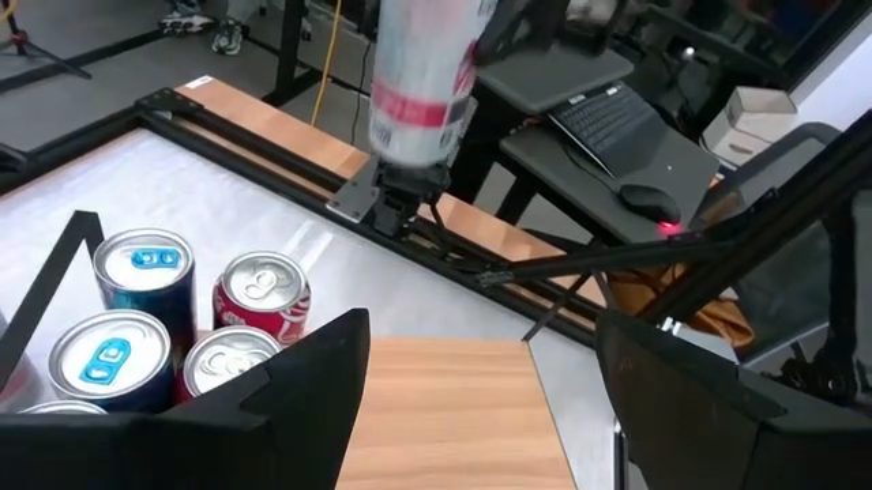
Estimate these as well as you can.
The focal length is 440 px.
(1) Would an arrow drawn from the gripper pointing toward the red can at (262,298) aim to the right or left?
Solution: Left.
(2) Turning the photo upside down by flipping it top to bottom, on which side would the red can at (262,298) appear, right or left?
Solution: Left.
